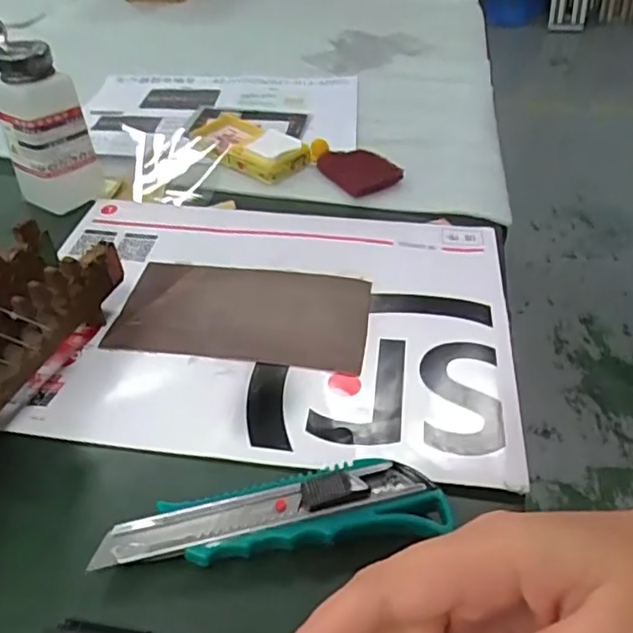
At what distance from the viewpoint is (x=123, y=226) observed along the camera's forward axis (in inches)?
18.99

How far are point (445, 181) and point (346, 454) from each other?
13.39 inches

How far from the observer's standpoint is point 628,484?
3.822ft

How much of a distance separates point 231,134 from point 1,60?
0.674 ft

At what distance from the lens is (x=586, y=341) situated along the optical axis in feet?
4.660

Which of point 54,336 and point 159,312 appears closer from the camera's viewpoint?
point 54,336

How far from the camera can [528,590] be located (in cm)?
18.5

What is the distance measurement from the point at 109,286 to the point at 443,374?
21.4 centimetres

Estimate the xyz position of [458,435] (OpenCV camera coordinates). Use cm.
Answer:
(7.6, 6.3, 33.1)

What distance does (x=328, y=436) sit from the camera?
1.086ft

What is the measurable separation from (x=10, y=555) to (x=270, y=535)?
12.5cm

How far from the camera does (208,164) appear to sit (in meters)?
0.556

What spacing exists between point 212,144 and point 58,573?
1.322 ft

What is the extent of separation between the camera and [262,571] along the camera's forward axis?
27.7cm

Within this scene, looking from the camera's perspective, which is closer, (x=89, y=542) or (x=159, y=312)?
(x=89, y=542)

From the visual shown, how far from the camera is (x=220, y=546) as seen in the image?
27.4 centimetres

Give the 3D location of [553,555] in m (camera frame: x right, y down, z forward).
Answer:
(0.069, 0.070, 0.183)

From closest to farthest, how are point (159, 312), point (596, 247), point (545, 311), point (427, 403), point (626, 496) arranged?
point (427, 403) < point (159, 312) < point (626, 496) < point (545, 311) < point (596, 247)

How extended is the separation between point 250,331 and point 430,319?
11.6cm

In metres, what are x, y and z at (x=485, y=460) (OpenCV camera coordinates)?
(0.086, 0.073, 0.318)

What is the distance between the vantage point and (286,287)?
1.387 feet

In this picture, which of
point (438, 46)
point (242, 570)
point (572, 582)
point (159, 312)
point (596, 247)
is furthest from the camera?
point (596, 247)

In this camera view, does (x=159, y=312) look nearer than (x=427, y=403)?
No
